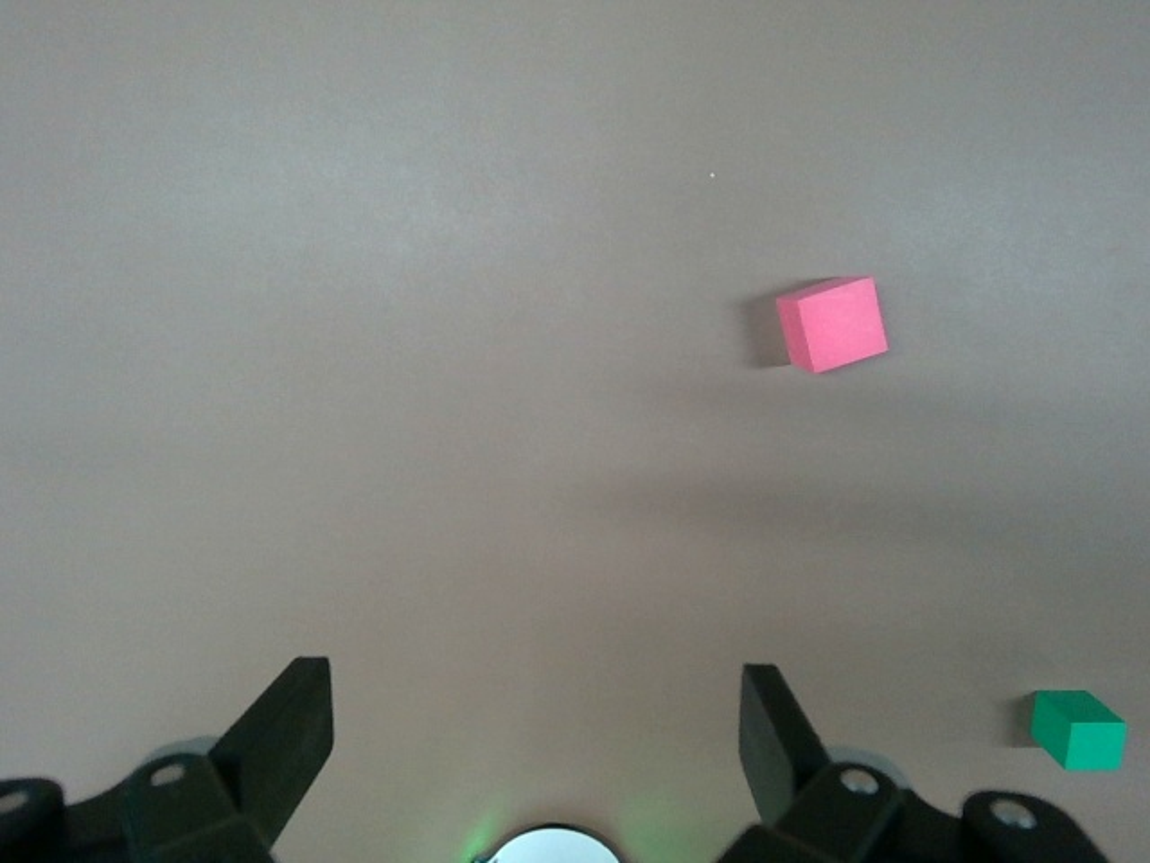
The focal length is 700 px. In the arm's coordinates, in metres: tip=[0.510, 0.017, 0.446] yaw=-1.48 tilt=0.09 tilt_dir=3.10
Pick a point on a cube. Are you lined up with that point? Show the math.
Cube: pixel (832, 319)
Where the gripper would land: (575, 417)
Offset right in the image ≈ 0.199 m
Offset up in the image ≈ 0.082 m
Image right, in the arm's axes = (cos(yaw), sin(yaw)) = (cos(-1.48), sin(-1.48)) = (0.091, -0.996)
Image up, in the arm's axes = (-sin(yaw), cos(yaw)) = (0.996, 0.091)
Move = offset right × image right + offset up × image up = 0.199 × (0.091, -0.996) + 0.082 × (0.996, 0.091) = (0.100, -0.191) m
Target = tip + move = (0.510, 0.017) + (0.100, -0.191) = (0.610, -0.174) m
Distance to move = √(0.100² + (-0.191)²) = 0.216 m
Lined up (within 0.02 m)? 0.216 ≥ 0.02, so no
